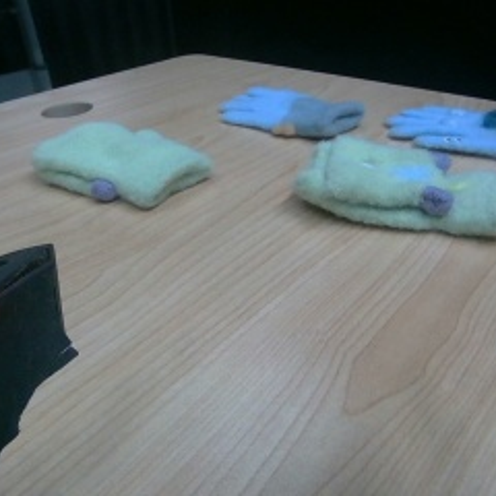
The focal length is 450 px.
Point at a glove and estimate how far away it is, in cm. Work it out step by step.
Position in the image: (284, 112)
Edge pixels: (222, 106), (360, 119)
Apparent size = sqrt((360 - 222)^2 + (119 - 106)^2) = 139 px
True size ≈ 12.3 cm
Depth = focal length * true size / apparent size = 450 * 12.3 / 139 = 39.8 cm
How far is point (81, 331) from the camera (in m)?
0.183
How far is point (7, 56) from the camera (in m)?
1.620
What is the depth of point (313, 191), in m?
0.240
